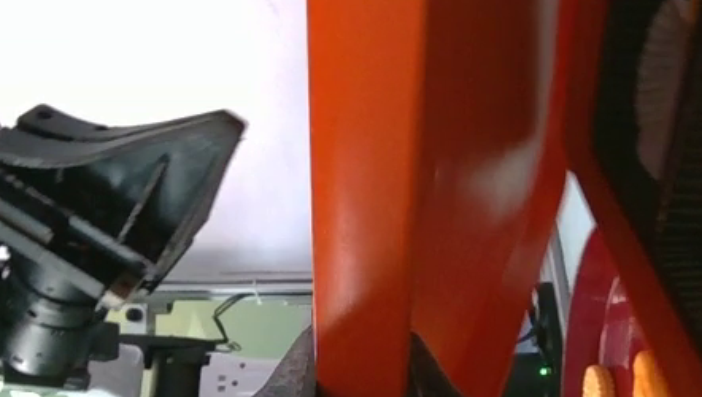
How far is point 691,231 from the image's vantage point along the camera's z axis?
0.25m

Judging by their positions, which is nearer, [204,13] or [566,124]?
[566,124]

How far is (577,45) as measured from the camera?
33.6 centimetres

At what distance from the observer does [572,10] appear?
32.7 centimetres

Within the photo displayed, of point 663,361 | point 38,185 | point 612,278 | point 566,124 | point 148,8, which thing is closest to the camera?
point 663,361

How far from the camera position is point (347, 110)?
0.09 metres

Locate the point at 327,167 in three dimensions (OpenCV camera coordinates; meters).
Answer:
(-0.003, -0.004, 0.090)

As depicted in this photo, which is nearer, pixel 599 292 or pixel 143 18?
pixel 599 292

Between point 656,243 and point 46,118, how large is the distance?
11.35 inches

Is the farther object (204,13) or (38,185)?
(204,13)

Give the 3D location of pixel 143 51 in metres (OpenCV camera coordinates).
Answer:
(-0.221, -0.155, 0.751)

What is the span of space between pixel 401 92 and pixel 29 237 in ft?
0.93

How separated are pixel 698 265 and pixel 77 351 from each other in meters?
0.32

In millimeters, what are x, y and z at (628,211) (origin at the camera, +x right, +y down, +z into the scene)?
(119, 6, 291)

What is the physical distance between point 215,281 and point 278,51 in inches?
17.52

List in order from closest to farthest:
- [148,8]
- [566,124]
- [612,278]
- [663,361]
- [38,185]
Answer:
[663,361] → [38,185] → [566,124] → [612,278] → [148,8]

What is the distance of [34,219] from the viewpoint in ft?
1.03

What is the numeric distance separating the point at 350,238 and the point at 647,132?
287mm

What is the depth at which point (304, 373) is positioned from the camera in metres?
0.11

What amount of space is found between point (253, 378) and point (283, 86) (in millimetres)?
324

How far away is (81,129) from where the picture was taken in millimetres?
341

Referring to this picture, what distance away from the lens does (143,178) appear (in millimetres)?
318

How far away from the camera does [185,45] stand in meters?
0.74
